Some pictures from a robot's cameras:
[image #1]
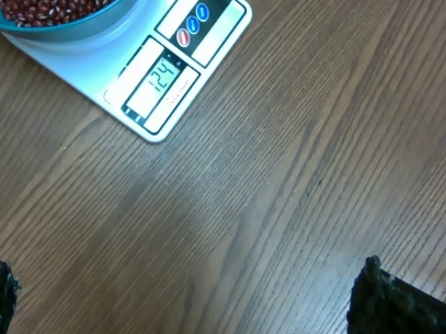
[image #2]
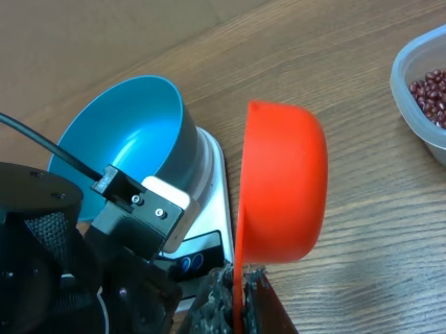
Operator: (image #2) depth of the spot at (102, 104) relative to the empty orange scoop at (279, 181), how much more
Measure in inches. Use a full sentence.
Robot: The depth gap between the empty orange scoop at (279, 181) and the farther spot at (102, 104) is 11.7 inches.
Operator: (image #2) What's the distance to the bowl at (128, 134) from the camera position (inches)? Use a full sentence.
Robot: The photo places the bowl at (128, 134) at a depth of 16.5 inches.
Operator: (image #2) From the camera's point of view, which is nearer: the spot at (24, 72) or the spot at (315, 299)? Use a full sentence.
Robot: Of the spot at (24, 72) and the spot at (315, 299), the shallower in depth is the spot at (315, 299).
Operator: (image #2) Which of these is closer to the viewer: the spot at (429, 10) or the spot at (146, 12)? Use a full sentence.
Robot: Comparing the spot at (429, 10) and the spot at (146, 12), the smaller distance from the camera belongs to the spot at (429, 10).
